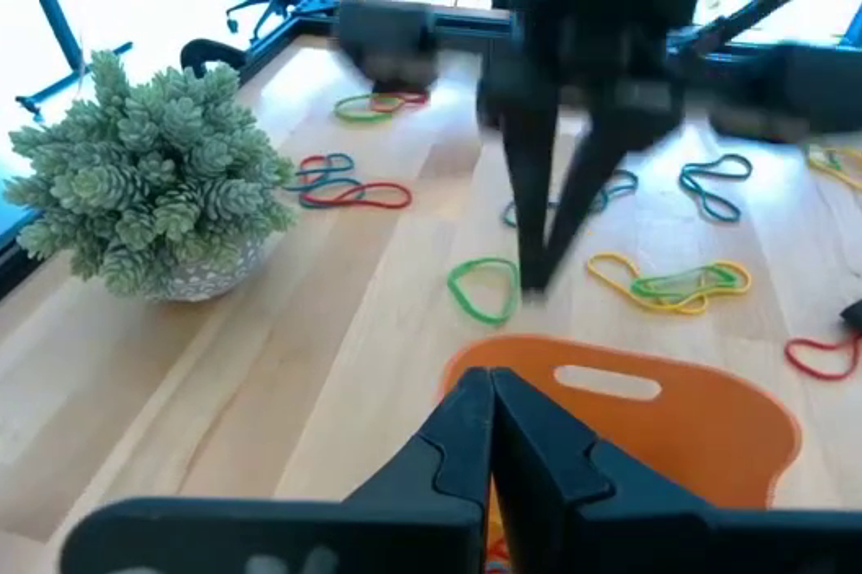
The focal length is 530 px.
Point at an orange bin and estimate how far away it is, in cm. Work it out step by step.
Location: (714, 432)
Opposite edges: (482, 341), (787, 466)
Apparent size = sqrt((787 - 482)**2 + (466 - 341)**2) = 330 px
Real size ~ 13.4 cm
Distance from the camera = focal length * real size / apparent size = 530 * 13.4 / 330 = 21.5 cm
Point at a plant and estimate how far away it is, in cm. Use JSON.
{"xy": [159, 176], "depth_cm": 27.3}
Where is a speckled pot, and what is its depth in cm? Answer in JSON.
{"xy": [198, 282], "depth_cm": 33.4}
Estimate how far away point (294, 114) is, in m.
0.56
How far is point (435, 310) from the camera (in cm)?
35.9
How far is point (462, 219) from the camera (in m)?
0.43
